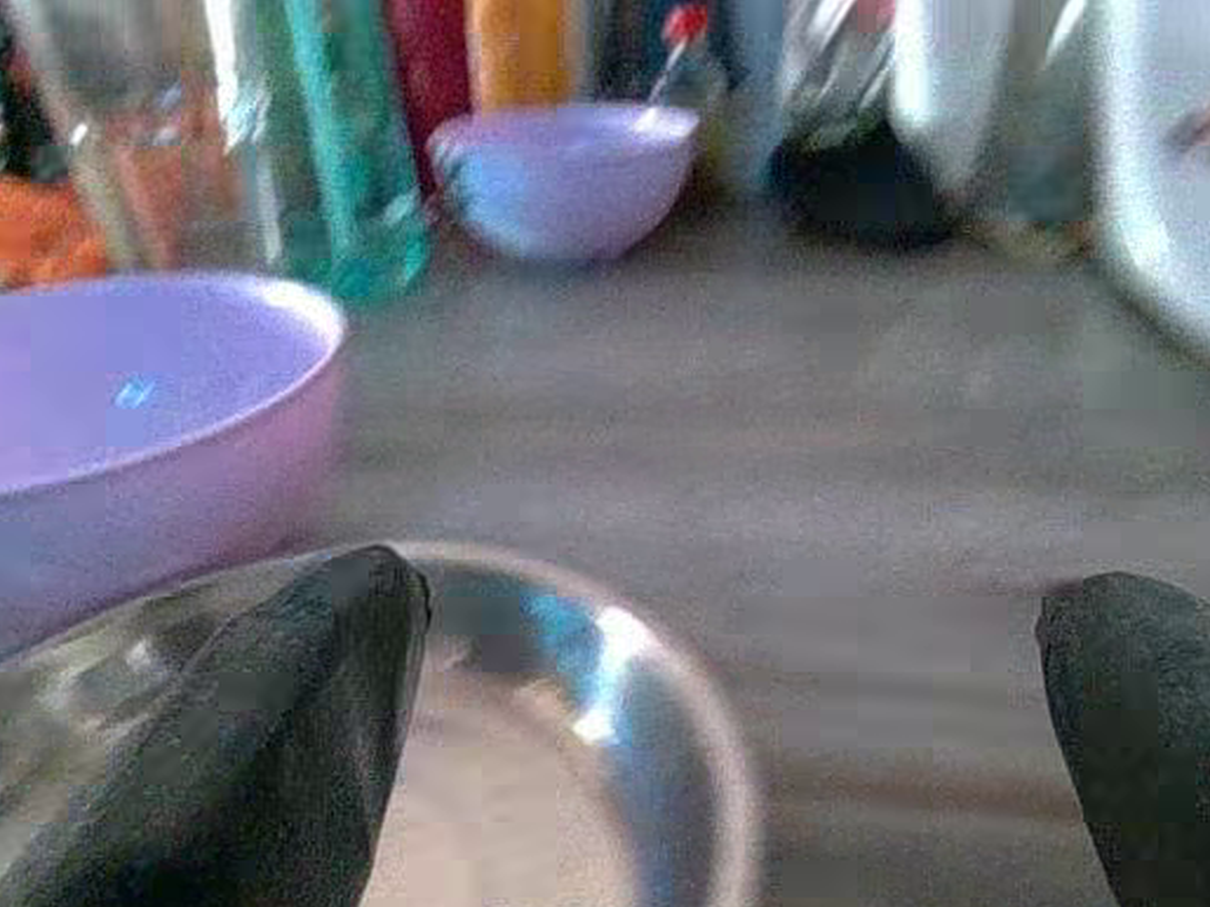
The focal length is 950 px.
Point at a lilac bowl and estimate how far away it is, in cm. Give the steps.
Location: (508, 182)
Opposite edges: (442, 182), (684, 182)
Apparent span = 684 − 442 = 242 px
Physical span ≈ 11.8 cm
Distance from the camera = focal length × physical span / apparent span = 950 × 11.8 / 242 = 46.3 cm
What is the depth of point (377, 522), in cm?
27.6
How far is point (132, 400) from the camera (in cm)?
27.9
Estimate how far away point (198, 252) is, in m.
0.359
